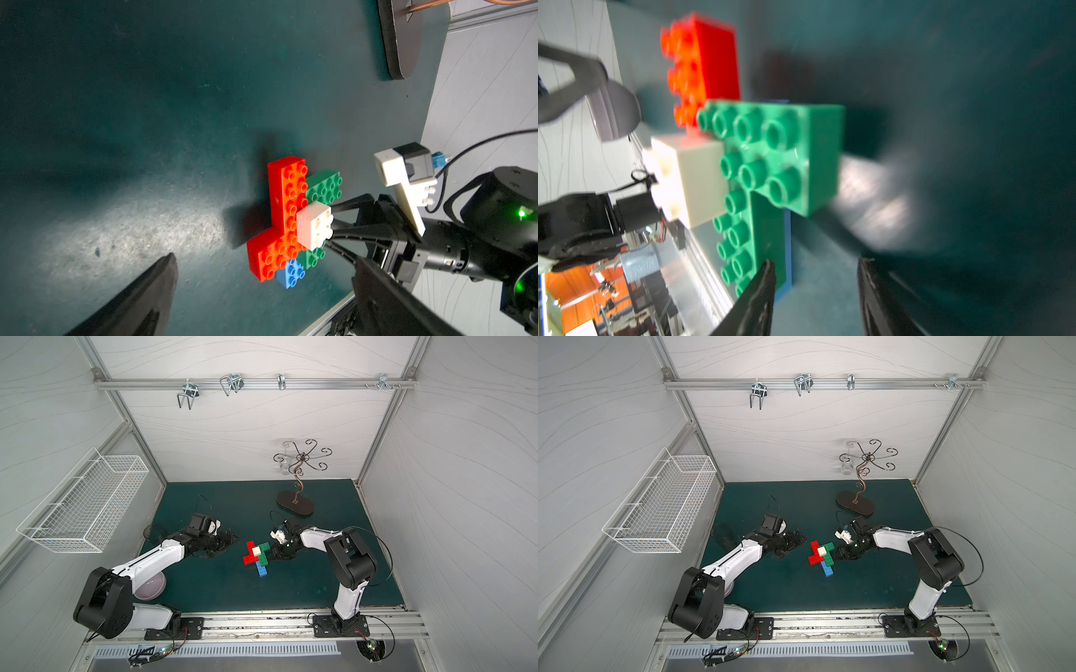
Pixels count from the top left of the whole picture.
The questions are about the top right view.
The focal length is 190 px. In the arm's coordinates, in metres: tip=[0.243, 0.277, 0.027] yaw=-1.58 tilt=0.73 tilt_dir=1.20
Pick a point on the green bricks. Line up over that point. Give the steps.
Green bricks: pixel (779, 145)
Where the gripper would land: (833, 251)
Error right in the picture ~ 0.004 m
Error up in the picture ~ 0.063 m
Picture right, in the arm's axes = (cos(yaw), sin(yaw)) = (cos(-1.58), sin(-1.58)) = (-0.009, -1.000)
Picture up, in the arm's axes = (-sin(yaw), cos(yaw)) = (1.000, -0.009)
Move = error right * picture right + error up * picture up = 0.004 * (-0.009, -1.000) + 0.063 * (1.000, -0.009) = (0.063, -0.005) m
Target = tip + move = (0.243, 0.277) + (0.063, -0.005) = (0.306, 0.272) m
Length of the move = sqrt(0.063**2 + (-0.005)**2) = 0.063 m
Already lined up (within 0.02 m)? 0.063 >= 0.02, so no
